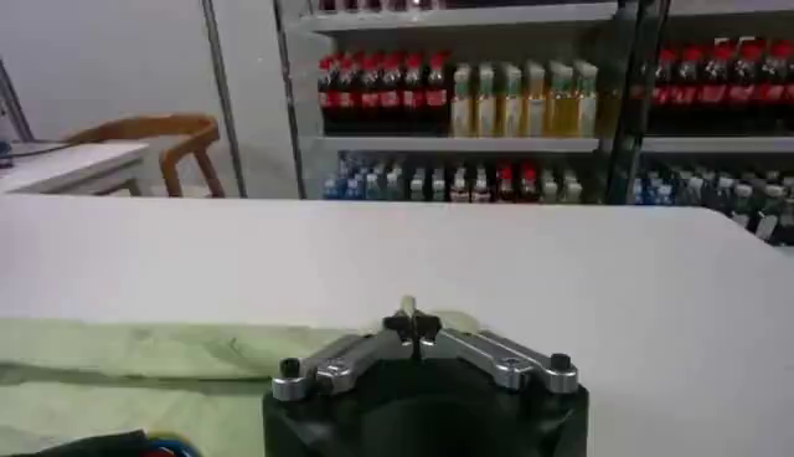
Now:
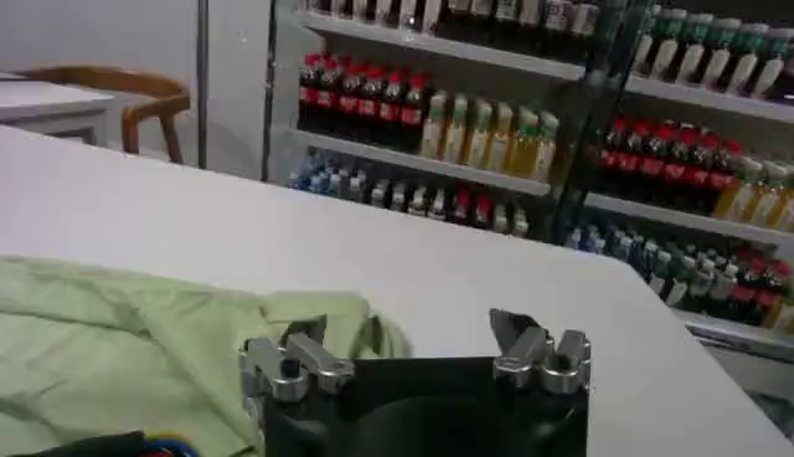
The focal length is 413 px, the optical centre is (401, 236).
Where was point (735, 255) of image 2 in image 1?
out of view
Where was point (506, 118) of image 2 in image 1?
[538, 78]
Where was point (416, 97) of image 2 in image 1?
[438, 77]
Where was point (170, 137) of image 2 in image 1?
[207, 170]
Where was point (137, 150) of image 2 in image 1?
[178, 190]
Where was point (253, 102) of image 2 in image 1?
[278, 118]
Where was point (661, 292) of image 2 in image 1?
[748, 230]
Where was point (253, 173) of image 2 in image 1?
[291, 187]
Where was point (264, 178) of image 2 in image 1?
[301, 191]
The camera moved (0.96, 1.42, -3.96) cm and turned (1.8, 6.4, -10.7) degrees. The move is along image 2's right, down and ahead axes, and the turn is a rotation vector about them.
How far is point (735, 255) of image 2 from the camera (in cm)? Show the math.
In image 1: out of view, so can't triangulate
Depth ≈ 144.5 cm
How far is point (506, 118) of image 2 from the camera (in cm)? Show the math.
In image 1: (538, 78)
Lens distortion: small
With the camera's turn undone = (538, 78) rotated by (-1.8, -6.4, 10.7) degrees = (512, 120)
Shift in x = 512 − 506 = 6 px, too small to triangulate
Depth ≈ 127.7 cm
